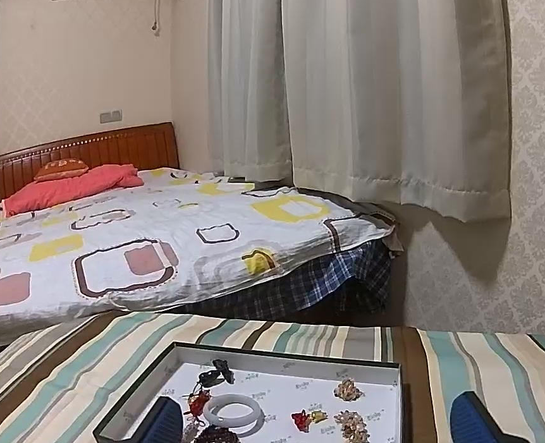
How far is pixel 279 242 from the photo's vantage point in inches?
41.53

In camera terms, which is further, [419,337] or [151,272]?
[151,272]

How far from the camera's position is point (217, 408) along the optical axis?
44.2cm

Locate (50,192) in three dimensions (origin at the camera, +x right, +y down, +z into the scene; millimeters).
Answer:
(-1346, -237, 2080)

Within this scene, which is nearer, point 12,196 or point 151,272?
point 151,272

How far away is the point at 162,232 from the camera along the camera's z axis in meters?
1.102

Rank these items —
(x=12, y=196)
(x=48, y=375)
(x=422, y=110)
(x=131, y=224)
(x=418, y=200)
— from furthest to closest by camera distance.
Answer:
(x=12, y=196), (x=131, y=224), (x=418, y=200), (x=422, y=110), (x=48, y=375)

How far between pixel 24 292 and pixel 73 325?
0.196 meters

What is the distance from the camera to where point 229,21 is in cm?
167.6

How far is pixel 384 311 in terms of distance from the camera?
1285mm

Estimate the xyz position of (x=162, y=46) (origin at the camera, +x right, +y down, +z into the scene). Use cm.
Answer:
(-89.2, -143.7, 281.4)

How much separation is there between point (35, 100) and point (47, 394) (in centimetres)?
262.9

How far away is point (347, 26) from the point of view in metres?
1.049

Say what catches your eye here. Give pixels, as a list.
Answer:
- white bangle (234, 411)

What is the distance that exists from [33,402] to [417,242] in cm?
106.5

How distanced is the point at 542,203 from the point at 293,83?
0.934 m

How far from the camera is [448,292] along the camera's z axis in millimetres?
1044

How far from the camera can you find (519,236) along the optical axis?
2.702 ft
